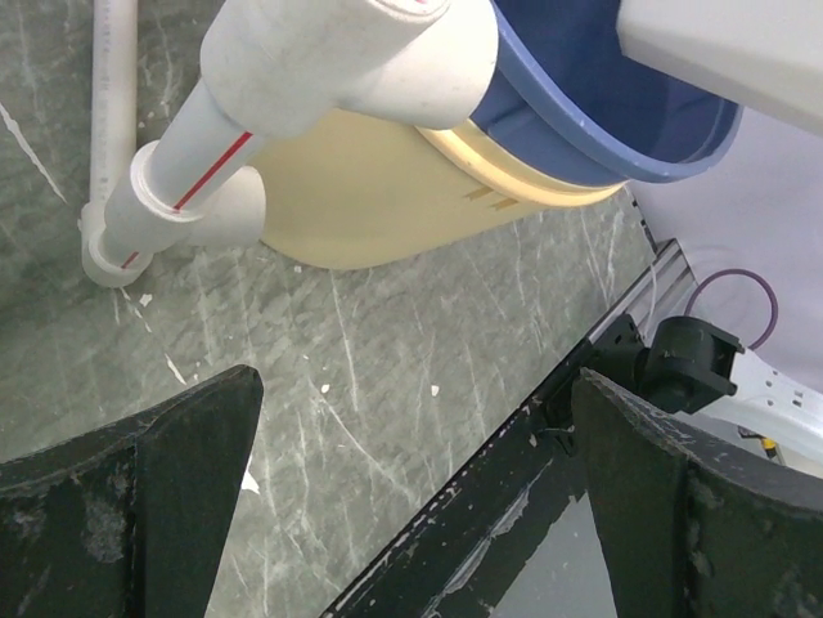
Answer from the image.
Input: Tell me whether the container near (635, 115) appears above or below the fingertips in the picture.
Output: Above
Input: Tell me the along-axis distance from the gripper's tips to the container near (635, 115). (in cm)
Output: ~19.7 cm
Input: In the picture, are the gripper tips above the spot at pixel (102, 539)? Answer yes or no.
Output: Yes
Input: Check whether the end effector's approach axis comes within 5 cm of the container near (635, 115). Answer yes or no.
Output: No
